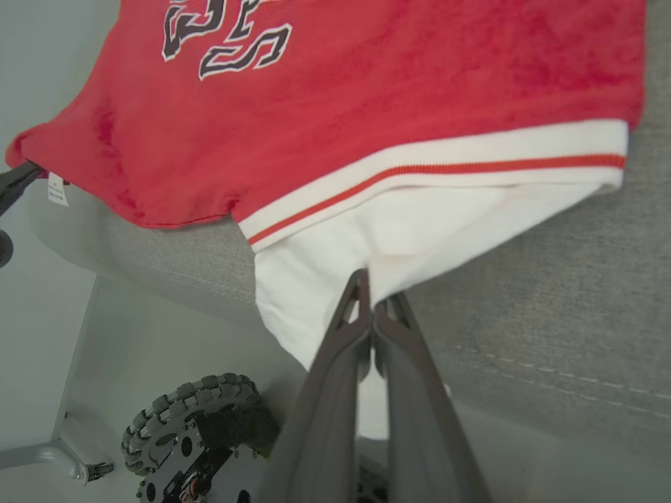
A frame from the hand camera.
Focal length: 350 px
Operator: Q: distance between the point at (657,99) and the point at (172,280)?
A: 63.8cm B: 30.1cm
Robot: B
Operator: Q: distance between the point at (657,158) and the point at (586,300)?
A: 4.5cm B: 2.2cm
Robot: A
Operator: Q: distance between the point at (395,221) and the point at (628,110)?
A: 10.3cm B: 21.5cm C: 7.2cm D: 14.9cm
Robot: C
